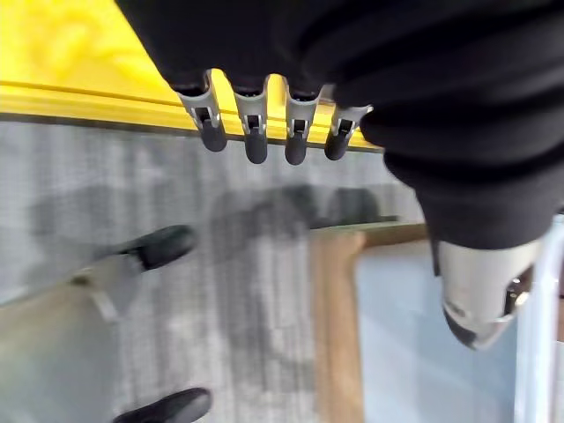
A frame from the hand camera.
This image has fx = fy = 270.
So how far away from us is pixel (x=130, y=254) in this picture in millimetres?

About 536 mm from the camera.

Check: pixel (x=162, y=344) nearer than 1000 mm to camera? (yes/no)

Yes.

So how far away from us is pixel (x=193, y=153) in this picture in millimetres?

I'd estimate 596 mm.

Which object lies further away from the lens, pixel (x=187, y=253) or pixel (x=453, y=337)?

My answer is pixel (x=187, y=253).

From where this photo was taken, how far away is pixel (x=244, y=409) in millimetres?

635 mm, roughly.

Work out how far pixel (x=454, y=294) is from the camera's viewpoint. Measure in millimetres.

83 mm or so.

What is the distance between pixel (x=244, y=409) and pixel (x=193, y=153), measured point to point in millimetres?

Approximately 588 mm.

